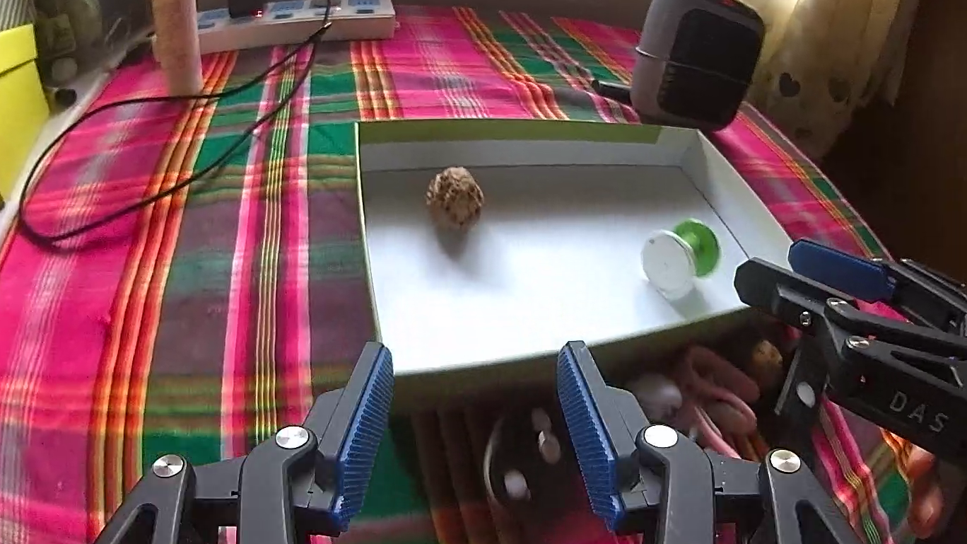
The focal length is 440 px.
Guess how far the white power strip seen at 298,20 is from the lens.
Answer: 35 cm
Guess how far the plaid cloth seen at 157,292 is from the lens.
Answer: 17 cm
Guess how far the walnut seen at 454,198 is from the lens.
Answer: 21 cm
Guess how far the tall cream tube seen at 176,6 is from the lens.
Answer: 23 cm
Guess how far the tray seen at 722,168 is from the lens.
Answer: 27 cm
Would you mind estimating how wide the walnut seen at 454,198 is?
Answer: 3 cm
